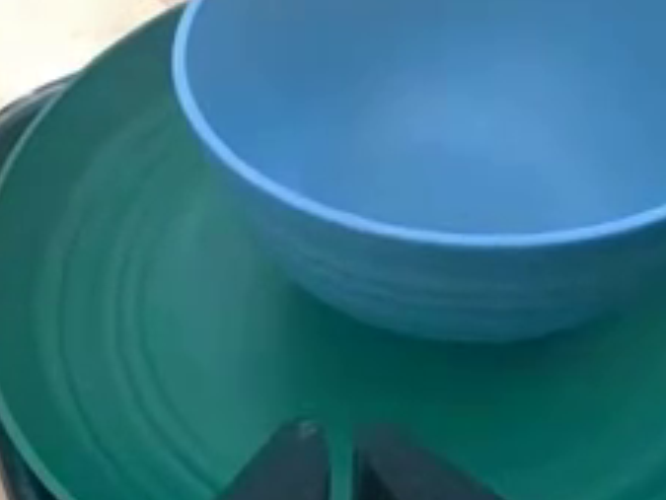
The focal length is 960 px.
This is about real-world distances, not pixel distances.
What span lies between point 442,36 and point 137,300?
0.123 meters

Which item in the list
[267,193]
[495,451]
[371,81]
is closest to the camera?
[267,193]

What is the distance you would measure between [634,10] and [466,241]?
0.126 meters

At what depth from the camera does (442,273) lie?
20.2cm

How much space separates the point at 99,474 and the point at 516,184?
149mm

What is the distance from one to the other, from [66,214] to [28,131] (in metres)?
0.029

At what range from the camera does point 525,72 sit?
303 millimetres

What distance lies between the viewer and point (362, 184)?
29.5cm

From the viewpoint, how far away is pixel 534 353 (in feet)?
0.883

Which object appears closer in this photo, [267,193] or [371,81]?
[267,193]

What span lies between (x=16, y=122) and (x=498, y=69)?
6.29 inches

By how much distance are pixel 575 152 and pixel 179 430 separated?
142 mm

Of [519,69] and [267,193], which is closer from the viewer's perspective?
[267,193]

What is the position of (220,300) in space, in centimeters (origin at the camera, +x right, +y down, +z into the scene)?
(-3.4, 1.5, 28.6)

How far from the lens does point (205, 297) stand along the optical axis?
28.7cm

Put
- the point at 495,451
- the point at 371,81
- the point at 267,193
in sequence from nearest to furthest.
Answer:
the point at 267,193, the point at 495,451, the point at 371,81

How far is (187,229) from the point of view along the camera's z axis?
30.3 centimetres

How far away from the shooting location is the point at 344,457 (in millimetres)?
250

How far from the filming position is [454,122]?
30.6cm

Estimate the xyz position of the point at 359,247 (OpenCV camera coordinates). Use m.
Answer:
(0.005, 0.000, 0.202)

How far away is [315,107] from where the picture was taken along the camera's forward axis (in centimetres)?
29.5

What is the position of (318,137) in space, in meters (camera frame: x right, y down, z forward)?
(-0.005, -0.033, 0.294)

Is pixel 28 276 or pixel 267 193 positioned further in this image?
pixel 28 276
